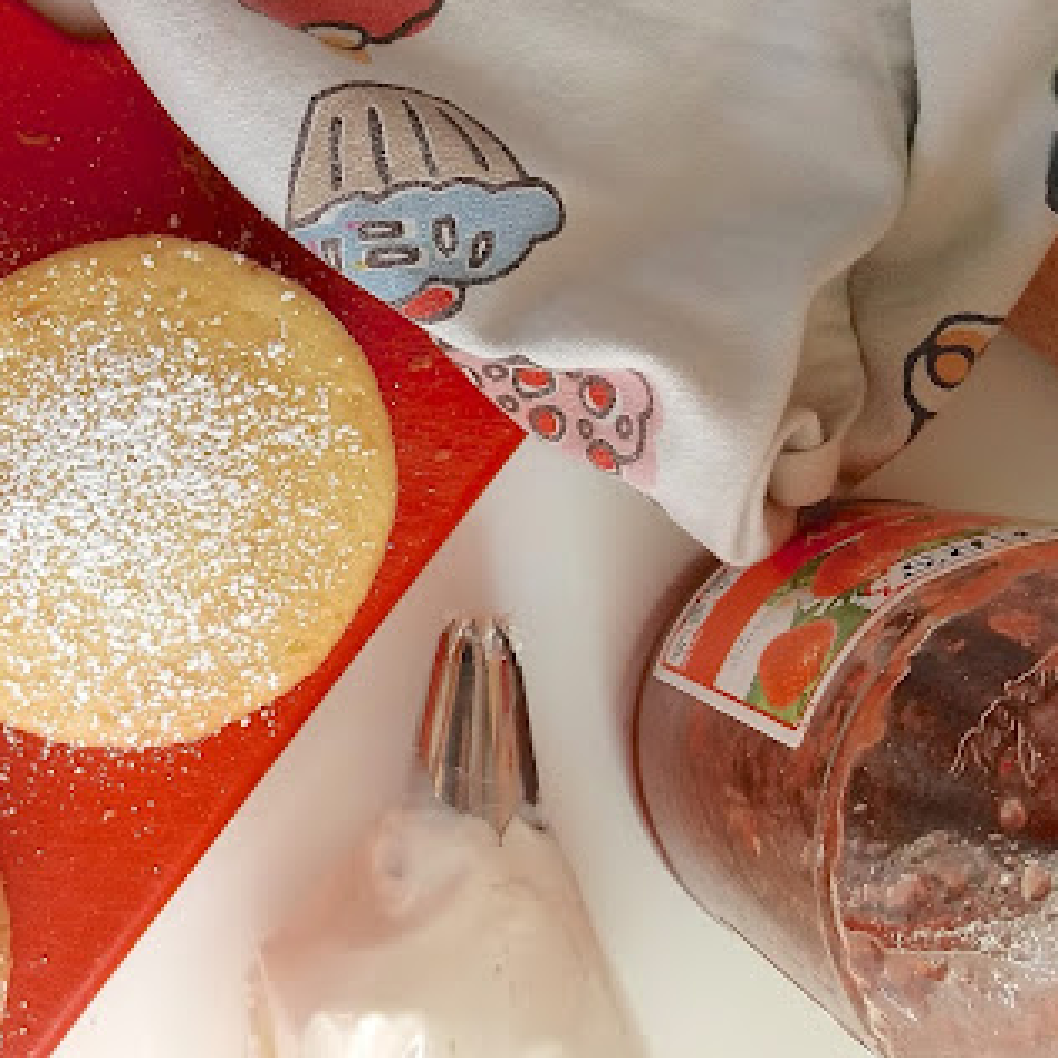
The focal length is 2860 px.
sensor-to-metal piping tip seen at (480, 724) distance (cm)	38
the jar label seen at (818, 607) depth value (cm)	34
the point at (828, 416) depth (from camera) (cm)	36
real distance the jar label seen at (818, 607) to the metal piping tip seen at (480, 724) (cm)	6
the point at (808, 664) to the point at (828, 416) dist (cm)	4
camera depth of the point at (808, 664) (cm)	33
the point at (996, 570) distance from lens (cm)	33
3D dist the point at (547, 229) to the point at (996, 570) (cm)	7
